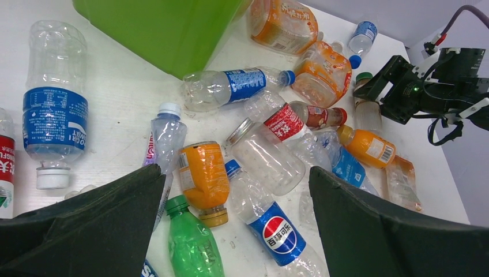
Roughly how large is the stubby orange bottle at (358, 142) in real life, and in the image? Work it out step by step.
True span ≈ 12.3 cm
Edges: (337, 131), (391, 161)
Span in the image = sqrt((391 - 337)^2 + (161 - 131)^2) = 62 px
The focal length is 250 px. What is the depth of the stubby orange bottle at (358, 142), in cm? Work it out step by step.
Distance = focal length * true span / span in the image = 250 * 12.3 / 62 = 49.6 cm
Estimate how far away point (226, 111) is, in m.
0.454
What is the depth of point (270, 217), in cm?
36.0
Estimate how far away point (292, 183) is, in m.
0.400
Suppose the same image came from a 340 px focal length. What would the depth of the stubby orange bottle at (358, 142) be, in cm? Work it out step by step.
Distance = focal length * true span / span in the image = 340 * 12.3 / 62 = 67.5 cm
